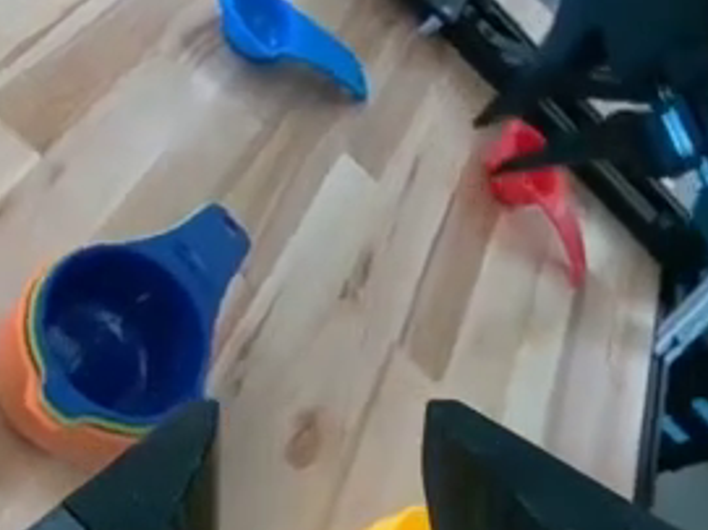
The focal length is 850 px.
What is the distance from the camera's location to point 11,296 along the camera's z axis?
36.8cm

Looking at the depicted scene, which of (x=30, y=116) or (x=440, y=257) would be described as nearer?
(x=30, y=116)

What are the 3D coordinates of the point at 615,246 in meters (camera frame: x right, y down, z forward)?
(0.225, -0.015, 0.769)

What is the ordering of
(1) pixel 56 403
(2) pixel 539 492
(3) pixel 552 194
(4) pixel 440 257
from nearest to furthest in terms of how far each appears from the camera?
(2) pixel 539 492
(1) pixel 56 403
(4) pixel 440 257
(3) pixel 552 194

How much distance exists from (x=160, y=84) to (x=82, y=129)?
68 millimetres

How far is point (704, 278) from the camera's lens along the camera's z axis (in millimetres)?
796

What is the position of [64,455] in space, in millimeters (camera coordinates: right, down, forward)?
(-125, 82, 349)

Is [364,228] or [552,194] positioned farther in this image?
[552,194]

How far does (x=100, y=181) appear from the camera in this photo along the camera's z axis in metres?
0.428

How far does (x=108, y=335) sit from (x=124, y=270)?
0.119ft

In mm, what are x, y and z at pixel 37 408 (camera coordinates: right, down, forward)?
(-117, 53, 299)

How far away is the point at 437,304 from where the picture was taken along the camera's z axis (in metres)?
0.570

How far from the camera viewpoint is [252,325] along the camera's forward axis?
45.6 cm

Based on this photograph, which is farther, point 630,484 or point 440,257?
point 630,484

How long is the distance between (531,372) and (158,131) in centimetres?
31.0

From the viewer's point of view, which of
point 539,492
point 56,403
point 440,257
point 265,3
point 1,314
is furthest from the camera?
point 440,257

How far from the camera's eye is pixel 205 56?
52.2 centimetres

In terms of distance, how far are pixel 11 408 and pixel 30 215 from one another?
0.102 m

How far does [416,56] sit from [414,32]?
0.027 m

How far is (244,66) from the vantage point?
1.777 feet

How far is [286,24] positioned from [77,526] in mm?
518

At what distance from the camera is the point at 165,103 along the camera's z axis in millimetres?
482

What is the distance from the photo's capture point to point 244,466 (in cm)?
41.5
